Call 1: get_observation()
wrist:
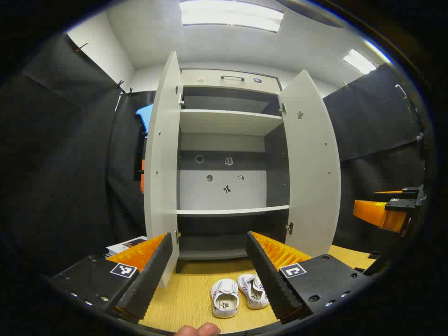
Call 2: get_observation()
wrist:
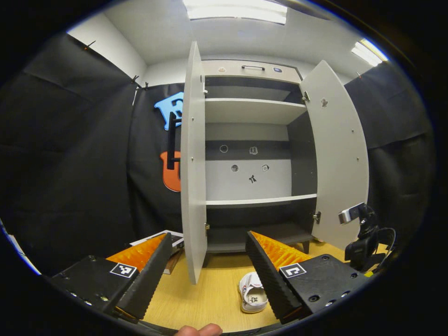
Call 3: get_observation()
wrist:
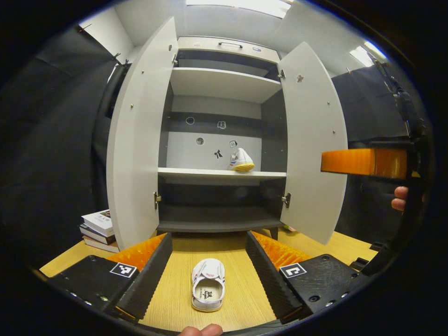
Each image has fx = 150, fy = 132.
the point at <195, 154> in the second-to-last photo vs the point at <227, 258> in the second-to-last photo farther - The point at <227, 258> in the second-to-last photo
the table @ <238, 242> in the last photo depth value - 0.524 m
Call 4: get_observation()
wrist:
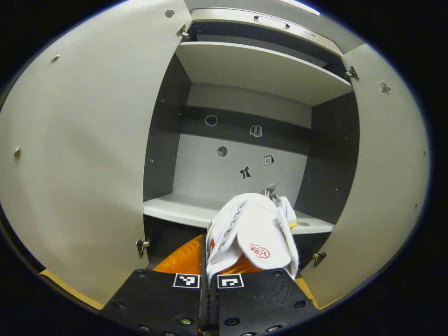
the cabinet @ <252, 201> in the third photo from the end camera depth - 0.497 m
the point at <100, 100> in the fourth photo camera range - 0.109 m
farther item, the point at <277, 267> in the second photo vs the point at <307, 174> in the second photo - The point at <307, 174> in the second photo
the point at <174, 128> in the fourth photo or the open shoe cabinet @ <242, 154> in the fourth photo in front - The point at <174, 128> in the fourth photo
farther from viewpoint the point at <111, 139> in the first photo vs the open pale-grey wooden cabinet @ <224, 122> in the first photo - The point at <111, 139> in the first photo
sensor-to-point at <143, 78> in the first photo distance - 1.415 m
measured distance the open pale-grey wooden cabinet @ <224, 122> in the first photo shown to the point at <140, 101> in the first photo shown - 0.834 m
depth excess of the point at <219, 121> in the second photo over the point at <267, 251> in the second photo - 0.696 m
